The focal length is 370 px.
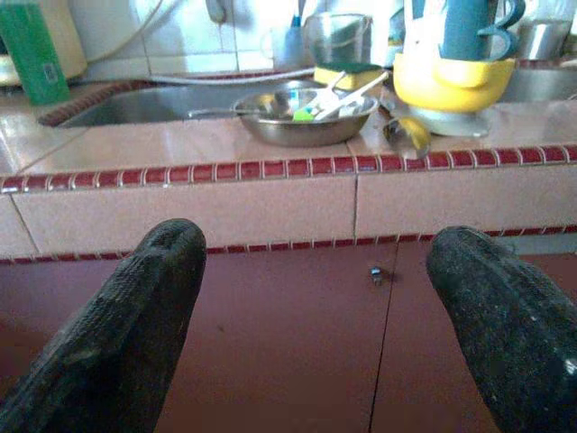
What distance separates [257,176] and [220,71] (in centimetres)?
55.9

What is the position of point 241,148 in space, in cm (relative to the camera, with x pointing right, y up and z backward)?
(-4.5, 6.2, -33.9)

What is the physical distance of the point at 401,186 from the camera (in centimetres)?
30.4

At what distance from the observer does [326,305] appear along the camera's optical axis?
0.452m

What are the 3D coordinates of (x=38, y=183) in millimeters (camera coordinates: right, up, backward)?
(-208, 26, -300)

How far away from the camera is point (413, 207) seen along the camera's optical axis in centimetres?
31.4

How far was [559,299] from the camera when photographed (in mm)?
65

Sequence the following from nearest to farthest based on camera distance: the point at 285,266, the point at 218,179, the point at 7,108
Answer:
the point at 218,179, the point at 285,266, the point at 7,108

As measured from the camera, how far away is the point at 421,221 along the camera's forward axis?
12.66 inches

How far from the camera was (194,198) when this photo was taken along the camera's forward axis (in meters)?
0.304

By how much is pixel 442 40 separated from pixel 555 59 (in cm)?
59.8

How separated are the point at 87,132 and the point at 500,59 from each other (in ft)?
1.399

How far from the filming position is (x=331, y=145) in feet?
1.093

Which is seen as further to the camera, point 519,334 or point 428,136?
point 428,136

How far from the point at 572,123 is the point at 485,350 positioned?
39.2 cm

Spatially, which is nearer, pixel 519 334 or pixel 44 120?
pixel 519 334

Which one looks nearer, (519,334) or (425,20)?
(519,334)

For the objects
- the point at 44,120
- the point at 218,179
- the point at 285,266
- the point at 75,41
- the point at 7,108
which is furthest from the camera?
the point at 75,41

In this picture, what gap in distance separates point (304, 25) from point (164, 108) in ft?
1.041

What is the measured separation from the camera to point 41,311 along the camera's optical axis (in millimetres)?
439

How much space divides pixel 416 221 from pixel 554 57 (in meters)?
0.667

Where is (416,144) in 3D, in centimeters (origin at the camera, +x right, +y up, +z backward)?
(10.9, 6.1, -31.0)

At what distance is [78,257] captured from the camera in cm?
33.5
